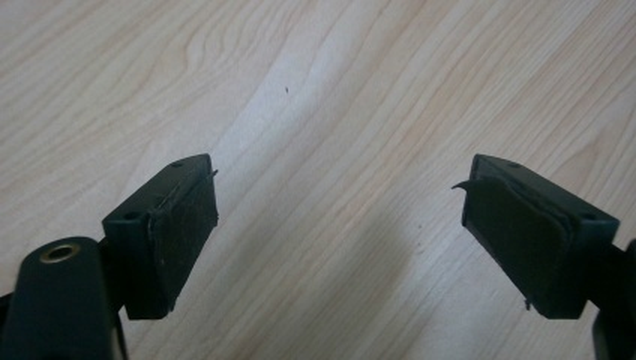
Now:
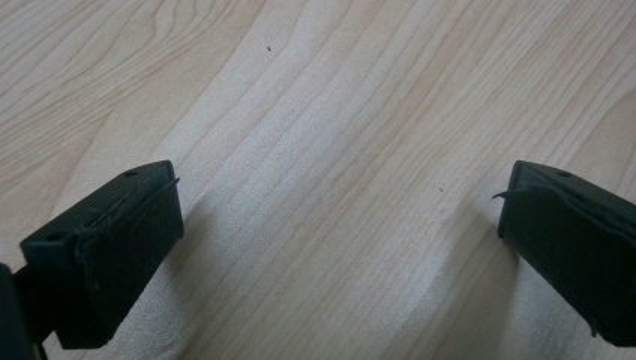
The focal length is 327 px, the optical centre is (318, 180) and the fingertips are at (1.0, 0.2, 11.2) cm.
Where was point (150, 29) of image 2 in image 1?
[182, 61]
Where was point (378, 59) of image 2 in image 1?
[380, 106]
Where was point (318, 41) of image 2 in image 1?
[329, 85]
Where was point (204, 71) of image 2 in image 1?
[230, 107]
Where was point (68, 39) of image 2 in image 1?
[110, 66]
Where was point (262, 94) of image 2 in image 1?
[279, 133]
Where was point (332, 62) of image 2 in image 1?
[340, 106]
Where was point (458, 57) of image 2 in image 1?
[446, 109]
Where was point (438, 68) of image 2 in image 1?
[429, 118]
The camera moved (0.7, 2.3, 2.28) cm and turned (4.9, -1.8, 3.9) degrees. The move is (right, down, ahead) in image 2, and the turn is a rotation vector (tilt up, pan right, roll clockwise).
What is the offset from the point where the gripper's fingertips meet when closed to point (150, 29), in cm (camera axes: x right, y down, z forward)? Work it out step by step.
In image 1: (182, 61)
Lens distortion: small
With the camera's turn undone = (182, 61) rotated by (-4.9, 1.8, -3.9) degrees = (191, 102)
Disparity in y = 102 - 29 = 73 px
Pixels from centre = 102 - 180 = -78 px
Depth = (focal length × move down - pixels from centre × move ahead) / disparity = (327 × 2.3 - (-78) × 2.28) / 73 = (752.1 - (-177.84)) / 73 = 929.94 / 73 = 12.7 cm
Right of the camera = (x - centre x) × depth / focal length = (150 - 318) × 12.7 / 327 = -6.5 cm
Down from the camera = (y - centre y) × depth / focal length = (29 - 180) × 12.7 / 327 = -5.9 cm
Offset = (right, down, depth) - fingertips = (-6.5, -5.9, 12.7) - (1.0, 0.2, 11.2) = (-7.5, -6.1, 1.5) cm
Would the fingertips close on that exact spot? no
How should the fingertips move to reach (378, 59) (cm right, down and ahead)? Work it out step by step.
In image 1: (380, 106)
Lens distortion: small
With the camera's turn undone = (380, 106) rotated by (-4.9, 1.8, -3.9) degrees = (385, 130)
Disparity in y = 130 - 59 = 71 px
Pixels from centre = 130 - 180 = -50 px
Depth = (focal length × move down - pixels from centre × move ahead) / disparity = (327 × 2.3 - (-50) × 2.28) / 71 = (752.1 - (-114)) / 71 = 866.1 / 71 = 12.2 cm
Right of the camera = (x - centre x) × depth / focal length = (378 - 318) × 12.2 / 327 = 2.2 cm
Down from the camera = (y - centre y) × depth / focal length = (59 - 180) × 12.2 / 327 = -4.5 cm
Offset = (right, down, depth) - fingertips = (2.2, -4.5, 12.2) - (1.0, 0.2, 11.2) = (1.2, -4.7, 1.0) cm
Would the fingertips close on that exact spot? no
